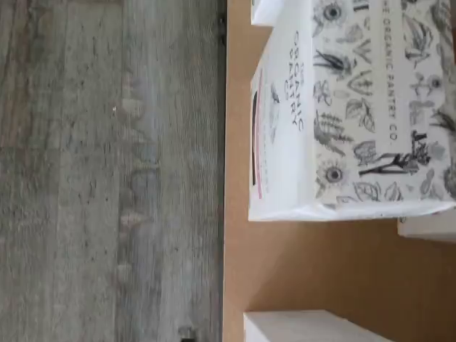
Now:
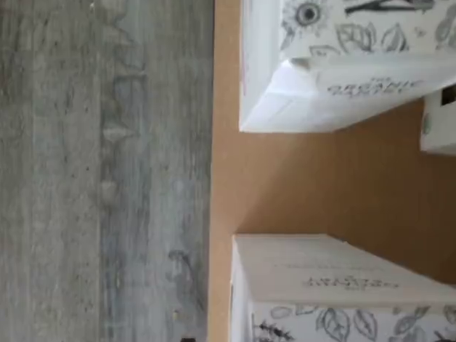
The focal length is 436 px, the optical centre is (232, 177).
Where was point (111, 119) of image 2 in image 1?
[128, 207]
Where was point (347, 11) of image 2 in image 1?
[360, 173]
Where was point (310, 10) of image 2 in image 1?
[335, 172]
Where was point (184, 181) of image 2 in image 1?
[193, 262]
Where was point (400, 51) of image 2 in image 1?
[397, 200]
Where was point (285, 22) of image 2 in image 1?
[318, 179]
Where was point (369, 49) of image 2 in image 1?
[376, 199]
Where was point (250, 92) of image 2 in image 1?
[268, 200]
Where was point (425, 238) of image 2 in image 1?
[408, 312]
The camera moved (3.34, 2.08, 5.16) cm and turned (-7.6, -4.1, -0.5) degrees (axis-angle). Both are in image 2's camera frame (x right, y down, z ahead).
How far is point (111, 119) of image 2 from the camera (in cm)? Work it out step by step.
In image 1: (128, 207)
Lens distortion: small
Corrected for the turn = (128, 207) rotated by (7.6, 4.1, 0.5) degrees = (161, 148)
Disparity in x = 161 - 111 = 50 px
Pixels from centre = 161 - 232 = -71 px
Depth = (focal length × move right - pixels from centre × move ahead) / disparity = (436 × 3.34 - (-71) × 5.16) / 50 = (1456.24 - (-366.36)) / 50 = 1822.6 / 50 = 36.5 cm
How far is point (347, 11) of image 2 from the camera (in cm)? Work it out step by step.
In image 1: (360, 173)
Lens distortion: small
Corrected for the turn = (360, 173) rotated by (7.6, 4.1, 0.5) degrees = (396, 115)
Disparity in y = 115 - 11 = 104 px
Pixels from centre = 115 - 177 = -62 px
Depth = (focal length × move down - pixels from centre × move ahead) / disparity = (436 × 2.08 - (-62) × 5.16) / 104 = (906.88 - (-319.92)) / 104 = 1226.8 / 104 = 11.8 cm
